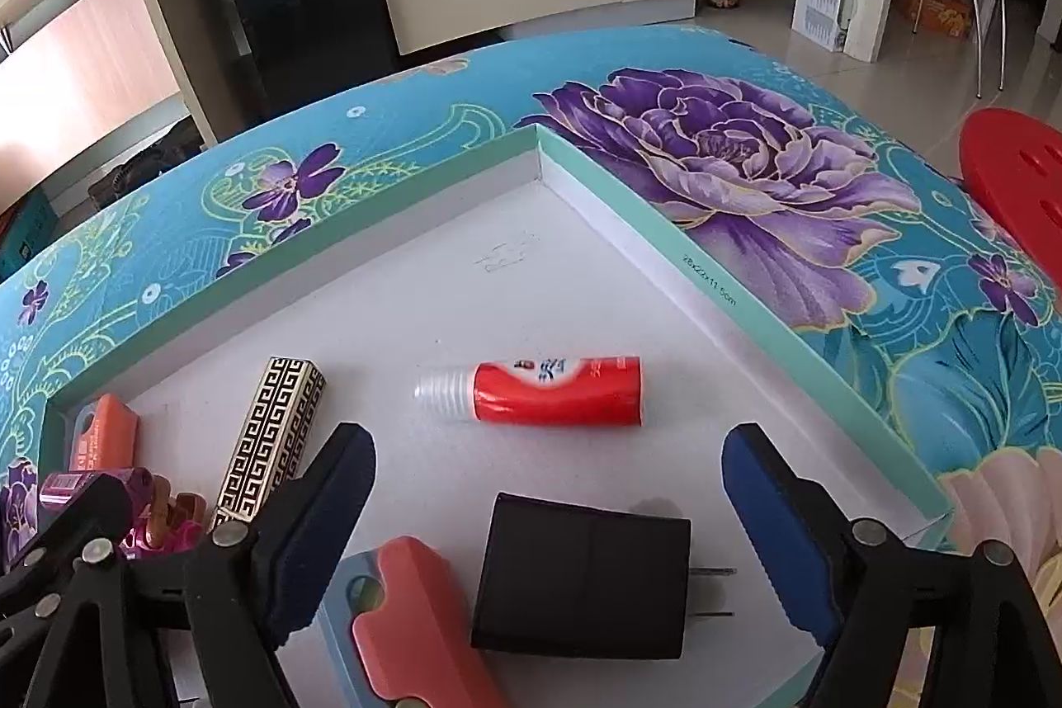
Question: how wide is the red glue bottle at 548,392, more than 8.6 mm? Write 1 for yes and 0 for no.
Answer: 1

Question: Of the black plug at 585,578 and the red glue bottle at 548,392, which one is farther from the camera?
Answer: The red glue bottle.

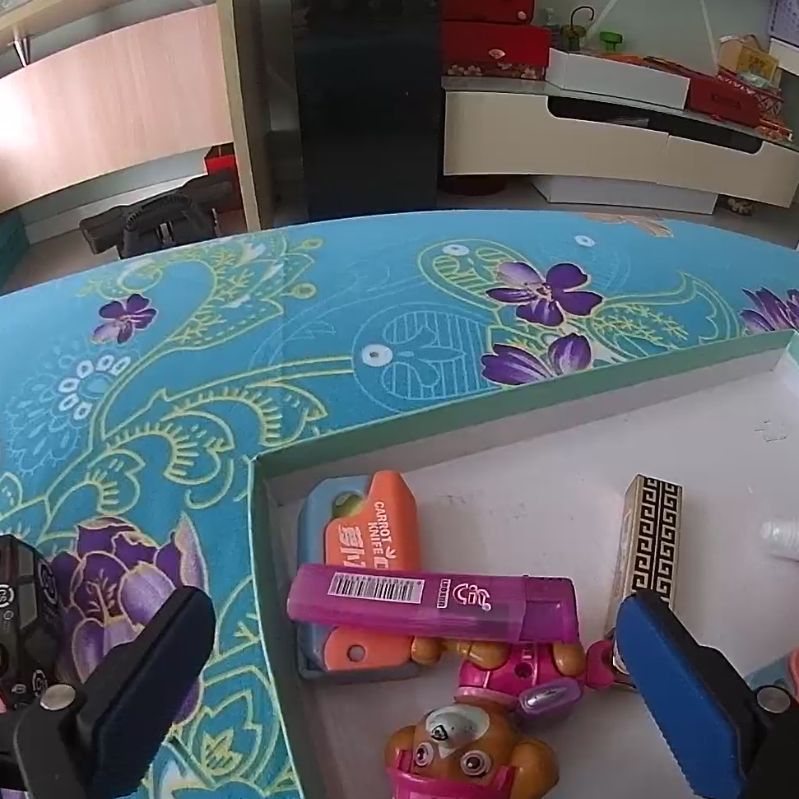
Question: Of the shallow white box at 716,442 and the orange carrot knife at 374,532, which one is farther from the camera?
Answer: The shallow white box.

